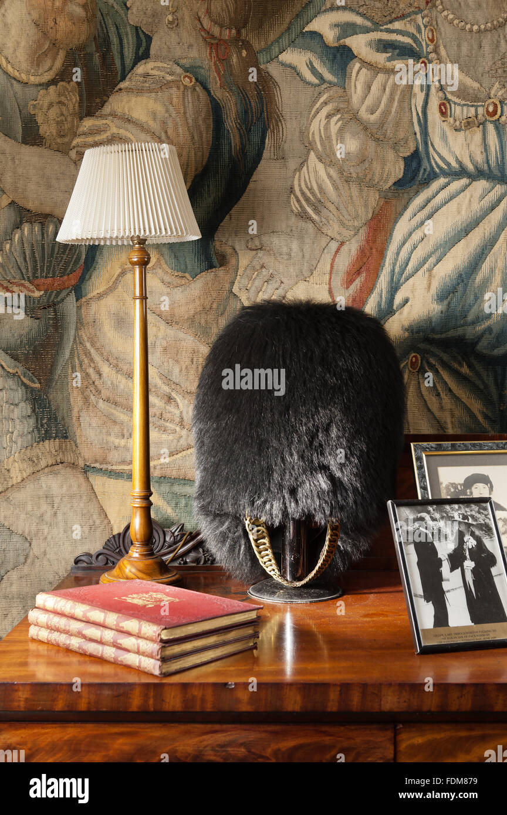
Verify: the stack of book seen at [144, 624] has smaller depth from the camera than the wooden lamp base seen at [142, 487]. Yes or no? Yes
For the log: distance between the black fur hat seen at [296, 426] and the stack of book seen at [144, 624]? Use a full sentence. The segment joining the black fur hat seen at [296, 426] and the stack of book seen at [144, 624] has a length of 37 centimeters.
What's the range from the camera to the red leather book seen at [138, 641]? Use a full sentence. The photo places the red leather book seen at [138, 641] at a depth of 139 centimeters.
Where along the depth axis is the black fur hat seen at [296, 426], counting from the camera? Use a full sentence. Measured from the camera, the black fur hat seen at [296, 426] is 157 centimeters away.
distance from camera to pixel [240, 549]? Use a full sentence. Pixel [240, 549] is at a depth of 167 centimeters.
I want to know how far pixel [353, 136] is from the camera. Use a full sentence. Pixel [353, 136] is at a depth of 187 centimeters.
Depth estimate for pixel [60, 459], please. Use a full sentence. The range from the camera to pixel [60, 459] is 189 centimeters.
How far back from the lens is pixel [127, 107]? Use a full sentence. The camera's distance to pixel [127, 107] comes out to 187 centimeters.
